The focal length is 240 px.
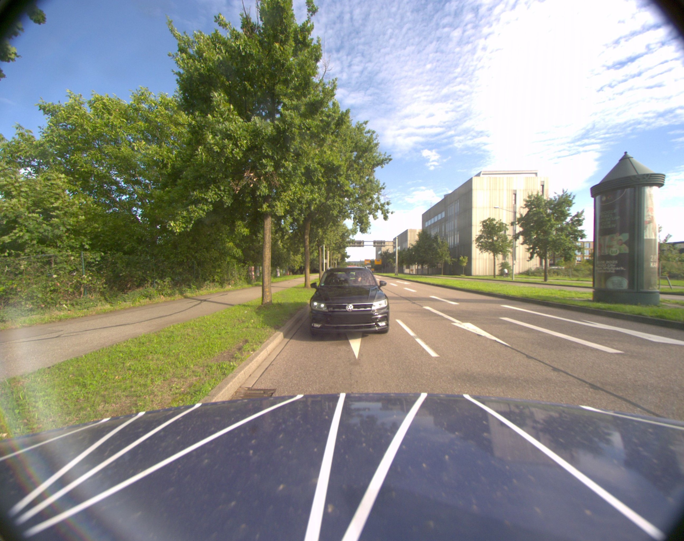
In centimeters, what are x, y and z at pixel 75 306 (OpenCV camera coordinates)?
(-795, 99, 713)

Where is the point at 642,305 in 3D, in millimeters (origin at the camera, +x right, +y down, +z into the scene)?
(9870, 1058, 7926)

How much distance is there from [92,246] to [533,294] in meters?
19.3

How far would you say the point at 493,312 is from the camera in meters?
8.80

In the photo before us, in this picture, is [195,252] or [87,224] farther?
[195,252]

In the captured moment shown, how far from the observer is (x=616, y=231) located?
8306 millimetres

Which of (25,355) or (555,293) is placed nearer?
(25,355)

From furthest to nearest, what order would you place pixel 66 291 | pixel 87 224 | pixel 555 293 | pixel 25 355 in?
pixel 555 293 > pixel 87 224 > pixel 66 291 > pixel 25 355

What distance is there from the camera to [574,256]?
24.9m

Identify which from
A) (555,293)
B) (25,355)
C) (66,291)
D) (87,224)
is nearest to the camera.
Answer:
(25,355)

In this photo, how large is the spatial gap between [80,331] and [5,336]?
1.17 meters

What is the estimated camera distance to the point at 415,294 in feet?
49.7

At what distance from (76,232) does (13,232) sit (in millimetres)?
1626

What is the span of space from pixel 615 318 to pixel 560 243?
2315 cm

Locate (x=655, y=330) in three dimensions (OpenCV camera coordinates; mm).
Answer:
(7673, 1408, 5906)

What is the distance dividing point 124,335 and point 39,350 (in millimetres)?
1299

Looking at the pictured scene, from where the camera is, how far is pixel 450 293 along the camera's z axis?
49.3ft

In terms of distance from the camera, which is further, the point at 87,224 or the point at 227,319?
the point at 87,224

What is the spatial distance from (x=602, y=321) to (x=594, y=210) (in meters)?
4.82

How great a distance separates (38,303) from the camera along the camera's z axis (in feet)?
21.6

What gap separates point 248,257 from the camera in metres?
24.3

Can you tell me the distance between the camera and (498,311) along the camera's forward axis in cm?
888

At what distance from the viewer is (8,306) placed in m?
6.09
